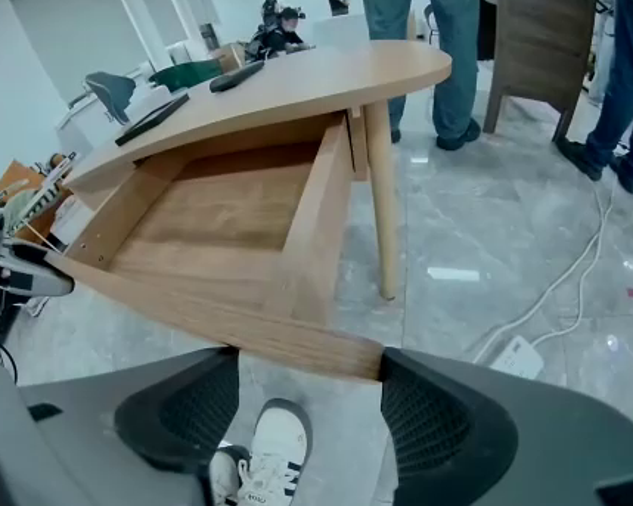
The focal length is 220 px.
the spot at (180,226) to the spot at (418,434) dist (mm) = 248
lens-to-spot at (180,226) distance (mm) = 209
the spot at (149,222) ↔ the spot at (393,238) distance (mm) = 377
sensor-to-spot at (393,238) distance (mm) = 390
distance the spot at (312,140) to the spot at (508,173) (mm) = 815
